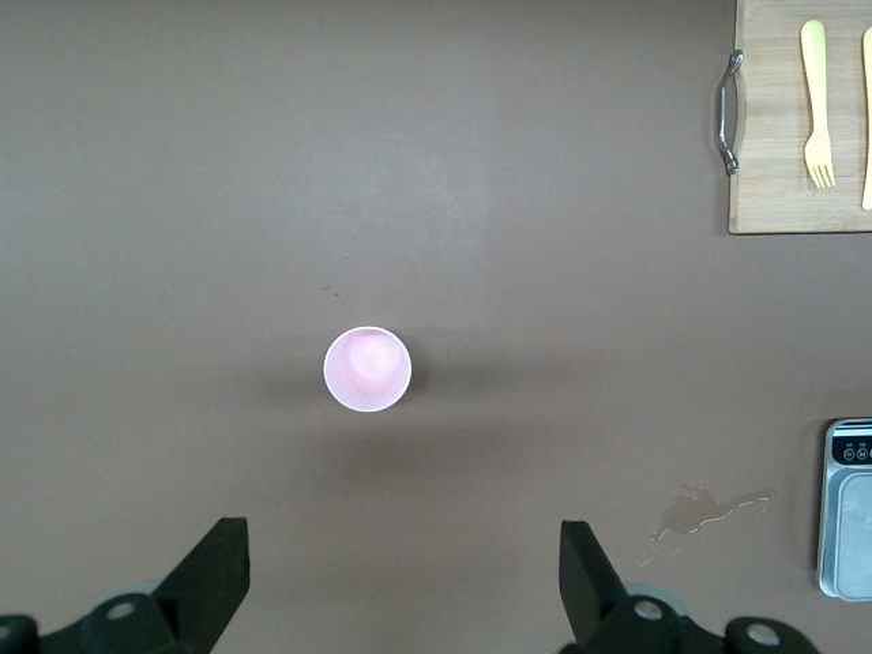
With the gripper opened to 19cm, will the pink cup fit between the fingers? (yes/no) Yes.
